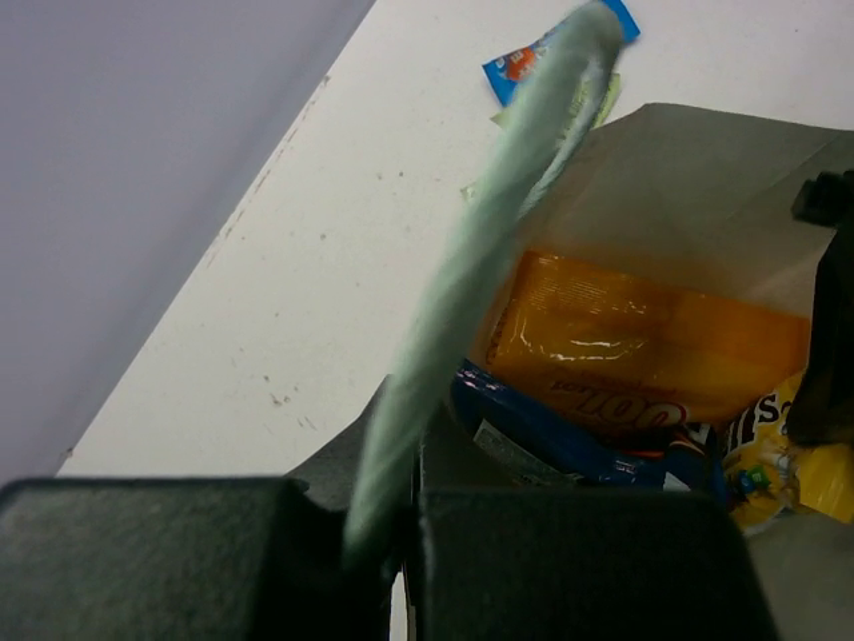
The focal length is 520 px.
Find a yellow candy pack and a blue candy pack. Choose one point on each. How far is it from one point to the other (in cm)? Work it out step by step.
Yellow candy pack: at (635, 357), depth: about 22.2 cm
Blue candy pack: at (509, 70), depth: about 52.3 cm
Offset across the image: about 27.1 cm
Depth offset = 52.3 - 22.2 = 30.1 cm
Total distance = sqrt(offset across the image^2 + depth offset^2) = sqrt(27.1^2 + 30.1^2) = 40.5 cm
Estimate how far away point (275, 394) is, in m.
0.525
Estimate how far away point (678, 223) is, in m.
0.182
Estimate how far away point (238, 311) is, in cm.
58.9
